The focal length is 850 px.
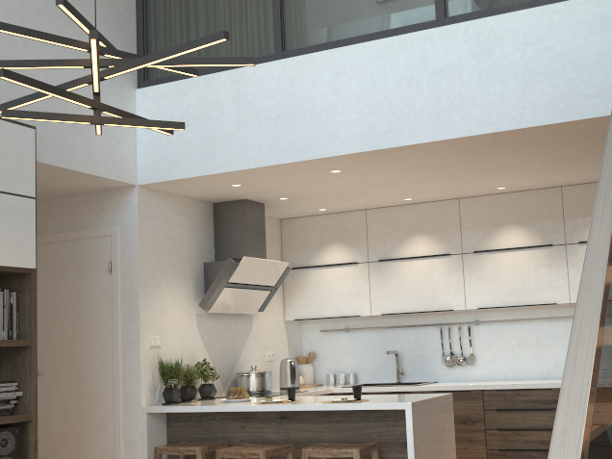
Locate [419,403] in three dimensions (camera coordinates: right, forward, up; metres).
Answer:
(0.69, 5.13, -1.06)

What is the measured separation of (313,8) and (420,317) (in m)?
3.09

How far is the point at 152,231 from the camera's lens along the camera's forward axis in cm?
622

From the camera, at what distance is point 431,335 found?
7493mm

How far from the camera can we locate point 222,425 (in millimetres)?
5855

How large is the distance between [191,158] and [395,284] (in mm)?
2327

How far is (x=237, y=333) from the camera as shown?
23.3ft

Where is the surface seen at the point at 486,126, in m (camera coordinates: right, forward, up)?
(1.06, 4.98, 0.60)

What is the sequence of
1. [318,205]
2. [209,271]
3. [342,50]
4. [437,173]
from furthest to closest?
[318,205]
[209,271]
[437,173]
[342,50]

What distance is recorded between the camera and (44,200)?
6511mm

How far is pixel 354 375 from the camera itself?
7.71 m

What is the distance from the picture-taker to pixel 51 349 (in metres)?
6.33

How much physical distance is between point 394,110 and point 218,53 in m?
1.43

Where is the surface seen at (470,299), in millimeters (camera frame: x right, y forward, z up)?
(1368, 7040, -585)

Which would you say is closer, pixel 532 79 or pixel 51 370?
pixel 532 79

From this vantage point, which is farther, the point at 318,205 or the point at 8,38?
the point at 318,205

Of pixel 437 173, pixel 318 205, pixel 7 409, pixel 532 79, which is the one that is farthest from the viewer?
pixel 318 205

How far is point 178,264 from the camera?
6464 mm

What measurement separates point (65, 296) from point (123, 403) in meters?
0.93

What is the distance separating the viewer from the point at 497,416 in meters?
6.57

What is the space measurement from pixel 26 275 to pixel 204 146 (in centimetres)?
165

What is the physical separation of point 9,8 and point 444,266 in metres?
3.89

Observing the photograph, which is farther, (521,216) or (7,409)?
(521,216)
